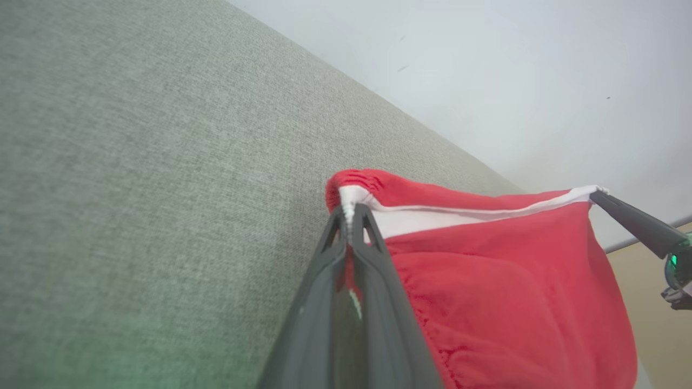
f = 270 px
**Question:** If you stretched a string from point (227, 80) straight to point (560, 89), how long would it be (cm)? Tell me briefly.
**Answer:** Close to 58 centimetres.

**Question:** What's the distance from my viewpoint to point (560, 89) (cm)? Answer in a sentence.
**Answer:** The depth is 46 centimetres.

**Question:** Measure the straight-line distance from point (101, 347) to point (309, 214). (in cm) Tell me briefly.
**Answer:** 9 centimetres or so.

**Question:** How much farther off is point (529, 81) than point (227, 80) (cm)? Answer in a sentence.
**Answer:** Depth difference is 30 centimetres.

**Question:** From where this photo was taken, how far away is point (188, 292) (cm)? Tell me briefly.
**Answer:** 8 centimetres or so.

